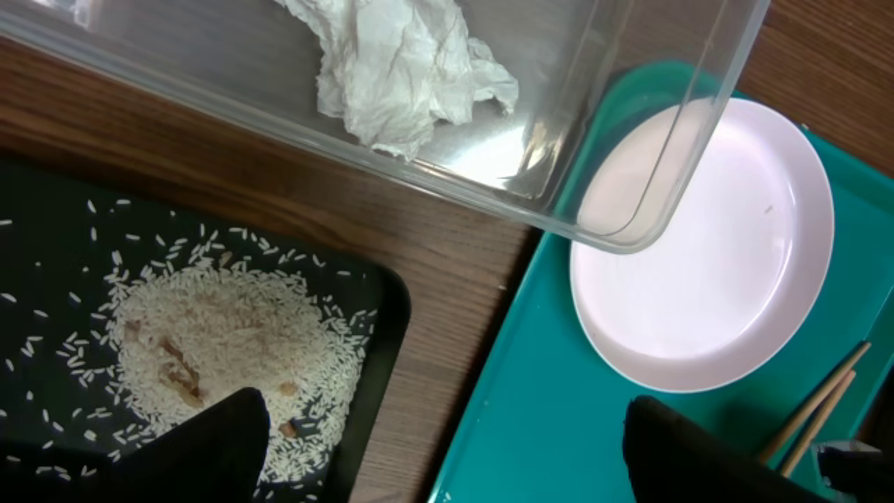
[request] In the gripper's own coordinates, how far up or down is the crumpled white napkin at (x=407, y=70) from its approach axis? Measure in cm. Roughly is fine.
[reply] You'd move 6 centimetres up.
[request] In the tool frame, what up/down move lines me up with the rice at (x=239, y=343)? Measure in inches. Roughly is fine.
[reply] Shift 3 inches down.
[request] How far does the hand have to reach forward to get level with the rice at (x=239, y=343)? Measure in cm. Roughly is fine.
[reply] 13 centimetres along the approach axis.
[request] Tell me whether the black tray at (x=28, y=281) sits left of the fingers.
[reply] Yes
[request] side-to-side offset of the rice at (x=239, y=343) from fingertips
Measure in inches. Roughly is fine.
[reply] 5 inches left, roughly.
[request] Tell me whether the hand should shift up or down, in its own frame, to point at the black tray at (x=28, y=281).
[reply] Move the gripper down.
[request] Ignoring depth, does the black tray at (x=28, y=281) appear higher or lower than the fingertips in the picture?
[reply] In the picture, the black tray at (x=28, y=281) appears higher than the fingertips.
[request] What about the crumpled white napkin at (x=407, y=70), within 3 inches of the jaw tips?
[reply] No
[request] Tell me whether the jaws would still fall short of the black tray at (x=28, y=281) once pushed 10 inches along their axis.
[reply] No
